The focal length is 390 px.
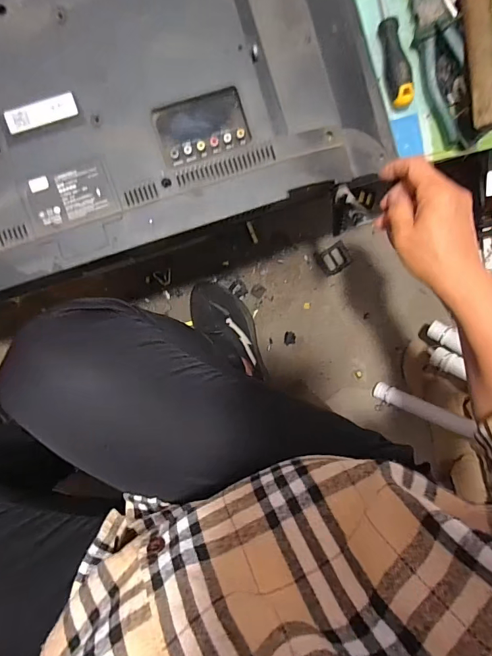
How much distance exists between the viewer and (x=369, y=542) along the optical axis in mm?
204

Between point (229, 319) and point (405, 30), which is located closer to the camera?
point (405, 30)

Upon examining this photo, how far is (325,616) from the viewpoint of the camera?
0.650 feet

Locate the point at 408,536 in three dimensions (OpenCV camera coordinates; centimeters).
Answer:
(7.8, 9.9, 19.0)

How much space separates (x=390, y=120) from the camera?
47.5 cm

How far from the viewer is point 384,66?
452mm

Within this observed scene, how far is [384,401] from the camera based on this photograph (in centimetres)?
80.7

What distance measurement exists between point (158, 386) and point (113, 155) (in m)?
0.232

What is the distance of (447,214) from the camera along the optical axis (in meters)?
0.334

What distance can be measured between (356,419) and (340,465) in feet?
1.949

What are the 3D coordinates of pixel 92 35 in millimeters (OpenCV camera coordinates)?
(-148, -282, 370)

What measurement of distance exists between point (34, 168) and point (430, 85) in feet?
1.496

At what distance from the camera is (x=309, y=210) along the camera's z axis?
0.756 metres

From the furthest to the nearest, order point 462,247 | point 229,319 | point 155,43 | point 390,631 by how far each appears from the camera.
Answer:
point 229,319
point 155,43
point 462,247
point 390,631

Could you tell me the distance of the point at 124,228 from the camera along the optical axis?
382 mm

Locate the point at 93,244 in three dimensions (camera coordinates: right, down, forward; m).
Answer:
(-0.149, -0.082, 0.381)

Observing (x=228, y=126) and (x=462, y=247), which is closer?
(x=462, y=247)

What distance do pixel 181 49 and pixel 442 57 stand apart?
12.25 inches

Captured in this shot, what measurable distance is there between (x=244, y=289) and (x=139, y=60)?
1.446 ft

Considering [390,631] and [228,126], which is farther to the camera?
[228,126]

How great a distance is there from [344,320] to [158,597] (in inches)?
25.29

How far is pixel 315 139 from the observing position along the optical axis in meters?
0.405

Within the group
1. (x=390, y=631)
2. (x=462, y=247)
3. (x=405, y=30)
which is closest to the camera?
(x=390, y=631)
